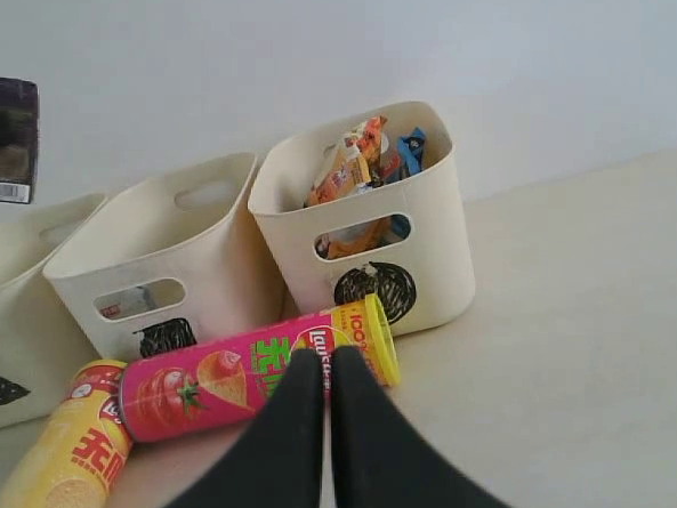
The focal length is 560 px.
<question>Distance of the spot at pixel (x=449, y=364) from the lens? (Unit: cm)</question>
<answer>Roughly 44.4 centimeters from the viewpoint.</answer>
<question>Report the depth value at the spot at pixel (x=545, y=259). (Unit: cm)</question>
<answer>It's about 52.7 centimeters away.</answer>
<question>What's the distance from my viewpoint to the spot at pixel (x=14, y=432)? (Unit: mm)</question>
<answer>I'd say 543 millimeters.</answer>
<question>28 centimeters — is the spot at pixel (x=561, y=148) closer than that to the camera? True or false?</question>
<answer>False.</answer>
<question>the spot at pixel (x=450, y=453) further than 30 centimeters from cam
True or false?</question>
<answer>True.</answer>
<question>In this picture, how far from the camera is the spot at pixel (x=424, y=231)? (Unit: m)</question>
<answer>The spot at pixel (x=424, y=231) sits about 0.439 meters away.</answer>
